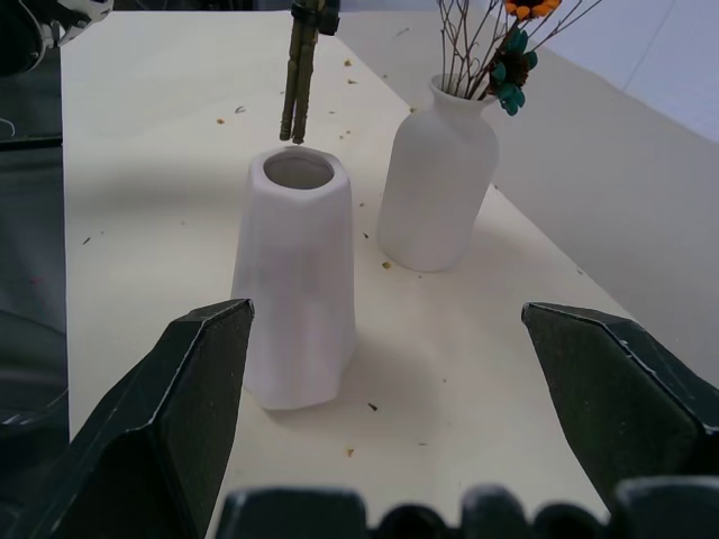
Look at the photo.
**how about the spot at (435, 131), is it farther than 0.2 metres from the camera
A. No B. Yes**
B

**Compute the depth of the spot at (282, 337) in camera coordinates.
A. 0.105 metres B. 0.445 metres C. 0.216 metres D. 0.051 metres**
C

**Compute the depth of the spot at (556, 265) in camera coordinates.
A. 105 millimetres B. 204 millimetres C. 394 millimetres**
C

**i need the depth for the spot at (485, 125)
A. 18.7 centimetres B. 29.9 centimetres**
B

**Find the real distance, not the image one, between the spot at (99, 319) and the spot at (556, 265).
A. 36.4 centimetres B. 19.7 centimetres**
A

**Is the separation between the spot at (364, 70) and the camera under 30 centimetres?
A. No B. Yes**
A

